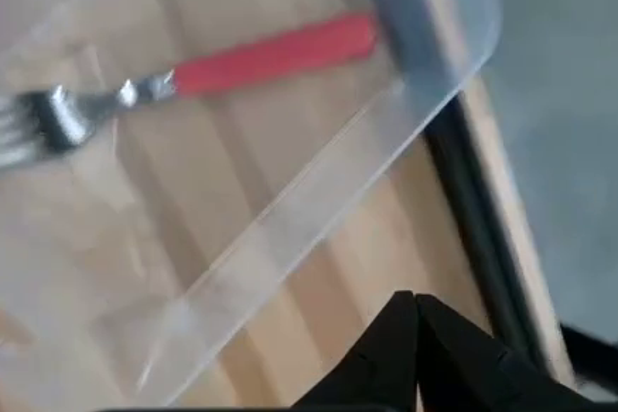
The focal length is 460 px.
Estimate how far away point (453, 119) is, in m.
0.240
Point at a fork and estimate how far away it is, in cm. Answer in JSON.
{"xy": [14, 130], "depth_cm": 18.8}
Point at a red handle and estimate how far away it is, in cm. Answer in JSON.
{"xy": [334, 41], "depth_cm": 22.5}
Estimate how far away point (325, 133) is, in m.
0.231
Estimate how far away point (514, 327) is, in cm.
26.4
